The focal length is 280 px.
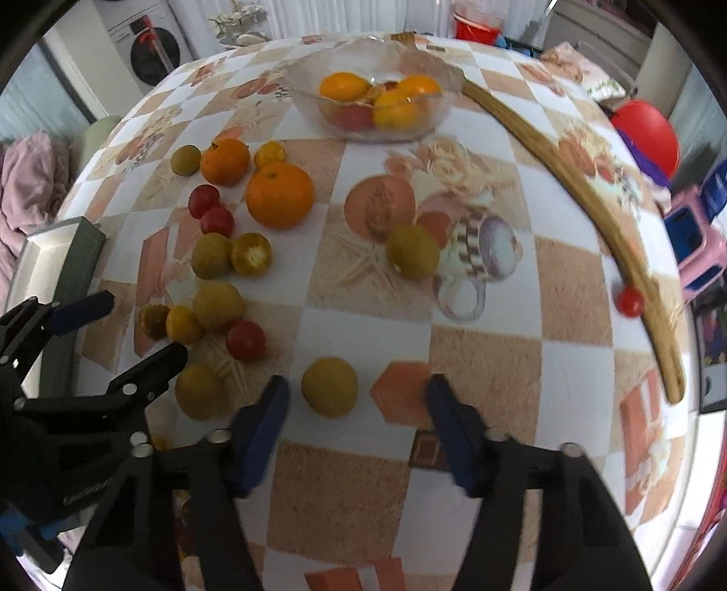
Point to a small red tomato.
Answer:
(630, 301)

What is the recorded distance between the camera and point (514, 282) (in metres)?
0.135

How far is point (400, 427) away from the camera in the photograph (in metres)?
0.118

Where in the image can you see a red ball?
[647,132]

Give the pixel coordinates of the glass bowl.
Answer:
(373, 102)

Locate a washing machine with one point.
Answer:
(151, 49)

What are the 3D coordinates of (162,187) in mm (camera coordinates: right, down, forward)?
(-168, -106, 182)

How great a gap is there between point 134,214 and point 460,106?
0.992 feet

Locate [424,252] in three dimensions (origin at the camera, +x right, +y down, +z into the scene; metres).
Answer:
(0.030, -0.026, 0.121)

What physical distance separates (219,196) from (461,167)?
0.164m

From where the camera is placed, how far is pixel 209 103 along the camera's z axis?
0.735 ft

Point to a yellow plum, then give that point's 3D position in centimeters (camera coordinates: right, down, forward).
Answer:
(329, 387), at (-1.1, 3.1, 10.8)

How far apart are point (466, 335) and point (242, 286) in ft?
0.395

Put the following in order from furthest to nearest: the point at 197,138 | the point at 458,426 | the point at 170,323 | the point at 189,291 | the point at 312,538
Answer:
the point at 197,138
the point at 189,291
the point at 170,323
the point at 312,538
the point at 458,426

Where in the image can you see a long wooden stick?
(586, 200)

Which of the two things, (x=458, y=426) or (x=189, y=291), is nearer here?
(x=458, y=426)

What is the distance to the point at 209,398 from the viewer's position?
11.2 centimetres

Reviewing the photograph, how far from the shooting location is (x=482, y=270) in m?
0.139

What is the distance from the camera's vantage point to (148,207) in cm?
17.7

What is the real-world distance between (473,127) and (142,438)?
278mm

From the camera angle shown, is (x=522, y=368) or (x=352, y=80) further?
(x=352, y=80)

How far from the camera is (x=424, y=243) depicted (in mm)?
121

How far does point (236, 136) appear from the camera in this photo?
7.56 inches
